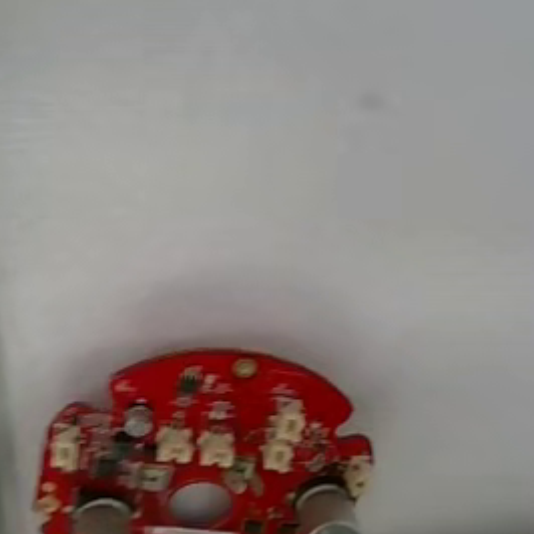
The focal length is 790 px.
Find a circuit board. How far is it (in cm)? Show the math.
Pixel: (199, 460)
Opposite edges: (41, 468), (370, 468)
Span in pixels = 370 − 41 = 329 px
Real span ≈ 9.1 cm
Distance from the camera = focal length × real span ÷ span in pixels = 790 × 9.1 ÷ 329 = 21.9 cm
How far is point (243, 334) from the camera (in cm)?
21.3
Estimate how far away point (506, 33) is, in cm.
19.1
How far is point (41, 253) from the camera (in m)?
0.195
